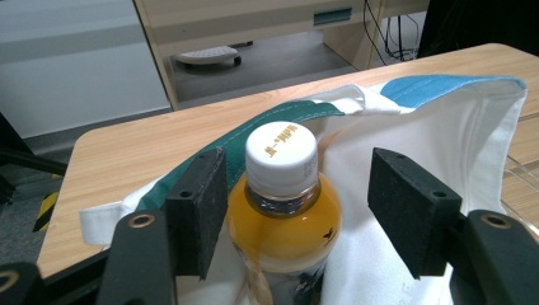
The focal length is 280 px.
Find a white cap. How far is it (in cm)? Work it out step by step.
Location: (281, 158)
Endpoints: (281, 122), (281, 196)
Size in pixels = 196 - 122 = 74 px
Actual size ≈ 3.1 cm
Depth = focal length * actual size / size in pixels = 280 * 3.1 / 74 = 11.7 cm
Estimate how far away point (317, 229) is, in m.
0.123
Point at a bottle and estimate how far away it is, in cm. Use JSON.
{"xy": [284, 215], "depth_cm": 12.0}
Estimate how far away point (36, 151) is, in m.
1.292
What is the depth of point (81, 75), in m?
1.199
